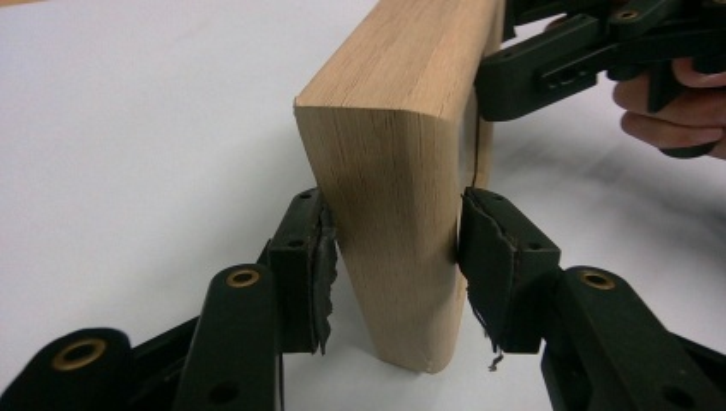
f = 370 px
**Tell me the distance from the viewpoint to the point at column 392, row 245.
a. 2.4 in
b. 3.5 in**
b

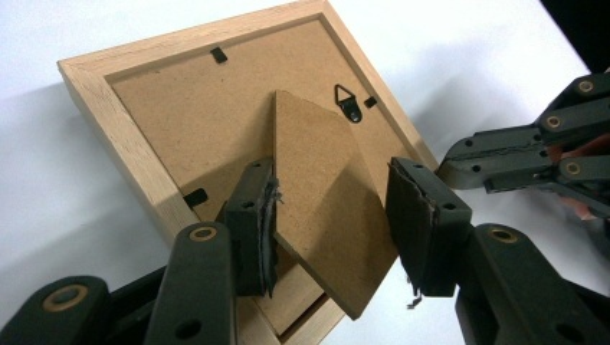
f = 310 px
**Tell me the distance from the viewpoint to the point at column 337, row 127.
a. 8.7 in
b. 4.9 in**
b

